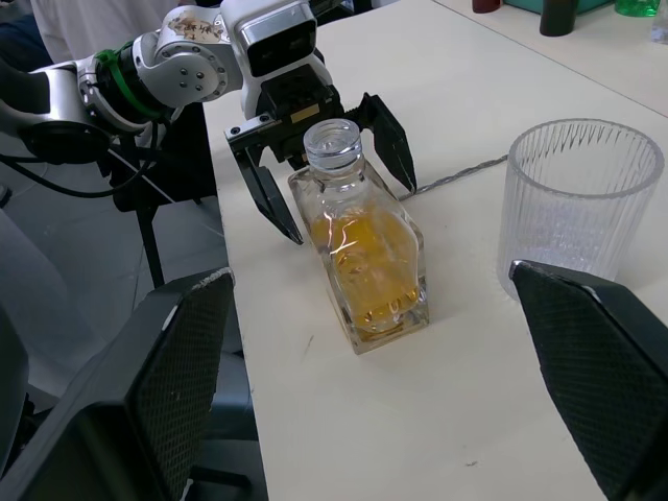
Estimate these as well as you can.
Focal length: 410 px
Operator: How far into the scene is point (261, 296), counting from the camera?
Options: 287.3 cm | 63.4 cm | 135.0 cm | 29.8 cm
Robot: 29.8 cm
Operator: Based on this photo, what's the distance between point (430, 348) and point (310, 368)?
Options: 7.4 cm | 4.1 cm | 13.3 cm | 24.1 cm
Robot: 7.4 cm
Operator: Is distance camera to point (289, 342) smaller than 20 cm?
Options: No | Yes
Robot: No
